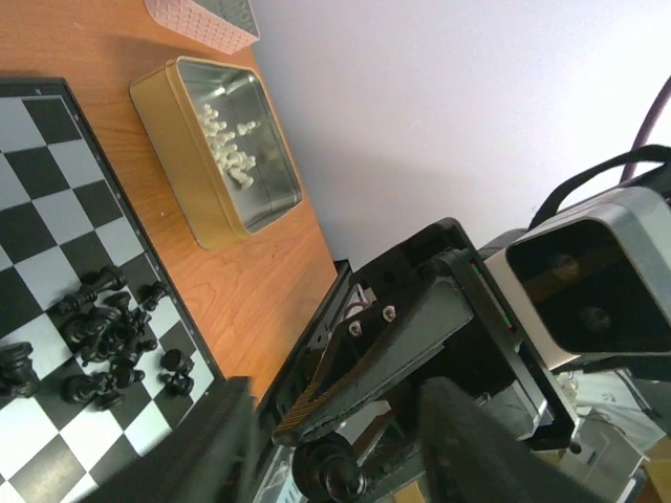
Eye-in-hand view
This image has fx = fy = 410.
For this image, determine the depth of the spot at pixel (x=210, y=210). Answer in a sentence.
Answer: From the viewpoint of this photo, the spot at pixel (x=210, y=210) is 40.2 centimeters away.
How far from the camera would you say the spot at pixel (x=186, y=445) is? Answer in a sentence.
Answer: The depth of the spot at pixel (x=186, y=445) is 6.3 centimeters.
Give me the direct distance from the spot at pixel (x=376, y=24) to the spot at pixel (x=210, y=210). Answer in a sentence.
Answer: The distance from the spot at pixel (x=376, y=24) to the spot at pixel (x=210, y=210) is 47.7 centimeters.
